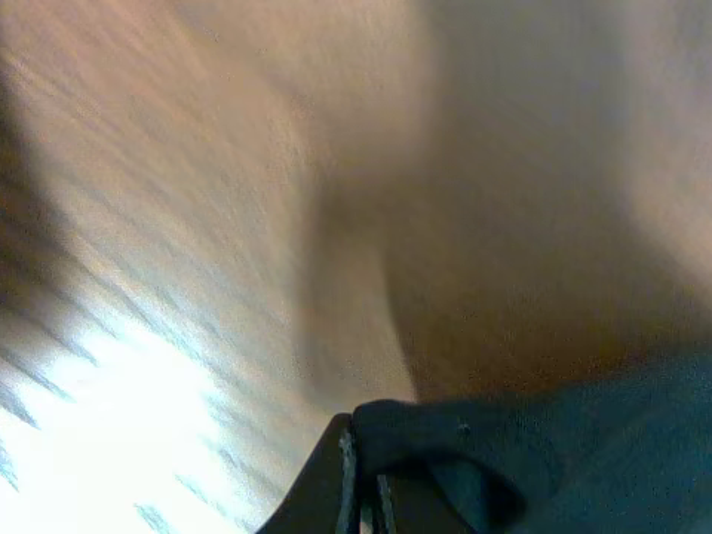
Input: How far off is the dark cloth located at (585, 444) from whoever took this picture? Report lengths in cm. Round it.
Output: 16
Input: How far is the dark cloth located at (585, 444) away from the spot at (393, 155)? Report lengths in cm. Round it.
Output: 12
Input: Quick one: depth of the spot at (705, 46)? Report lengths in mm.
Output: 163
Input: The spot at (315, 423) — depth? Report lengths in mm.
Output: 152
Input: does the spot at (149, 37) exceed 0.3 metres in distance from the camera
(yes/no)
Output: No.
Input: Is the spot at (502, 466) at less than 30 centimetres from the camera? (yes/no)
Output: Yes.
